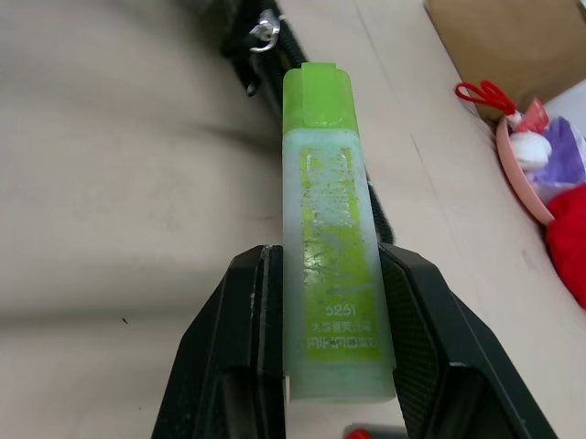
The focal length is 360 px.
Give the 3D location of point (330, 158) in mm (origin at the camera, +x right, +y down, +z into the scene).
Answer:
(12, -17, 105)

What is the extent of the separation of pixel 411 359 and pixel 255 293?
0.032 m

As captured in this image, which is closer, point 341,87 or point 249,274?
point 249,274

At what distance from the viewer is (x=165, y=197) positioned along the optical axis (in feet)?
0.622

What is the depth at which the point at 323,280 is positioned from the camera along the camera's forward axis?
8.3 centimetres

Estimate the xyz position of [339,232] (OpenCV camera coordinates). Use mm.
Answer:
(13, 4, 91)

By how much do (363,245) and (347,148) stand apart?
1.30 inches

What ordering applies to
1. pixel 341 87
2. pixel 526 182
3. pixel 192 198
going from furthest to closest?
pixel 526 182 → pixel 192 198 → pixel 341 87

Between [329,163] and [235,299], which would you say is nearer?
[235,299]

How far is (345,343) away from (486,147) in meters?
0.516

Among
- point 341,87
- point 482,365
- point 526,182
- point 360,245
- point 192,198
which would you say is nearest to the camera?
point 482,365

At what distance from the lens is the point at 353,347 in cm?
7.6

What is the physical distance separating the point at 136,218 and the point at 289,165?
10.4 centimetres

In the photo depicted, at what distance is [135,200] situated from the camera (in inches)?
7.08

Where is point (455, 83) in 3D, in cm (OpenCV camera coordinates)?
(25.4, -20.6, 54.5)

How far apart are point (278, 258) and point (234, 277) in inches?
0.63

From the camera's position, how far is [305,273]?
84 mm

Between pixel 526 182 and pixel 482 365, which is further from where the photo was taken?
pixel 526 182

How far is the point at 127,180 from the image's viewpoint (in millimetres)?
182

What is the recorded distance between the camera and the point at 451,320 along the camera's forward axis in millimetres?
63

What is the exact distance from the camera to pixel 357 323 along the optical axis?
0.078m

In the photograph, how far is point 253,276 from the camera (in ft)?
0.241

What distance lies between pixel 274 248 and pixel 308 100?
0.055 meters
